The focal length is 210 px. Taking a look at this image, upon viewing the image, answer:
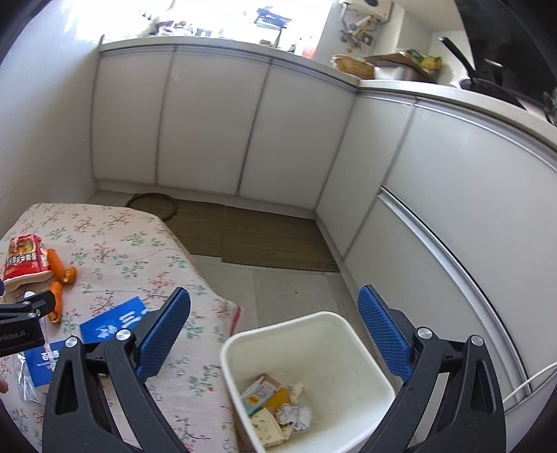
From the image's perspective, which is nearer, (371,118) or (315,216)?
(371,118)

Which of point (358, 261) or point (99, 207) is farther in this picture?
point (358, 261)

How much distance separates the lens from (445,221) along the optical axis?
373 mm

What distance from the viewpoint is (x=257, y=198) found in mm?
1012

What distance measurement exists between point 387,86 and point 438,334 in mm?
762

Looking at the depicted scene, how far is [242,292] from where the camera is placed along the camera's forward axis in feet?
2.16

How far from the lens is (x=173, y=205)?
0.93m

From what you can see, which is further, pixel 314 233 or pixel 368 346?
pixel 314 233

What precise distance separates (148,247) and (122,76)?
825 mm

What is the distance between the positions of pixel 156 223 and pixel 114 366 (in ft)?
1.38

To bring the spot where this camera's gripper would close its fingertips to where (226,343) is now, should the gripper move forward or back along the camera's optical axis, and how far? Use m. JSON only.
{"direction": "forward", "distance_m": 0.123}

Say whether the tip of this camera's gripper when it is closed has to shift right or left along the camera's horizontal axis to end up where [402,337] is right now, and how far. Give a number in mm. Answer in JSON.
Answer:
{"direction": "right", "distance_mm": 50}

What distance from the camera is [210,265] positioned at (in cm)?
71.3

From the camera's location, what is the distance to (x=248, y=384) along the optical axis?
1.284 ft

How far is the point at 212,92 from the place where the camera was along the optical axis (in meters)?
0.69

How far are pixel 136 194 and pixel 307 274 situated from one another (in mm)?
899

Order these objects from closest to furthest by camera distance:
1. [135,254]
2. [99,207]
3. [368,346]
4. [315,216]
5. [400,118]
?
1. [135,254]
2. [99,207]
3. [400,118]
4. [368,346]
5. [315,216]

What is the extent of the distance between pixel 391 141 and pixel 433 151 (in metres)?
0.18

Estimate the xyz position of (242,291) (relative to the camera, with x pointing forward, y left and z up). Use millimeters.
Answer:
(662, 102, -194)

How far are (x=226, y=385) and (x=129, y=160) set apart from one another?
989 millimetres

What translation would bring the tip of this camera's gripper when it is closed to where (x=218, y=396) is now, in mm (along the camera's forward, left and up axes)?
(63, 68, -161)

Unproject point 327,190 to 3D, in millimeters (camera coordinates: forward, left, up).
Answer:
(979, -250, 190)

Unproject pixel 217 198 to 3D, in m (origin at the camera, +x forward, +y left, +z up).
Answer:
(0.998, 0.270, 0.157)

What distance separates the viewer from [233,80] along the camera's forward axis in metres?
0.68

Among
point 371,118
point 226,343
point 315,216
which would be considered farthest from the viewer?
point 315,216

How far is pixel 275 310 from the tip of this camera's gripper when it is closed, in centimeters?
54.6

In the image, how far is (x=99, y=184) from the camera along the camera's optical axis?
0.84 m
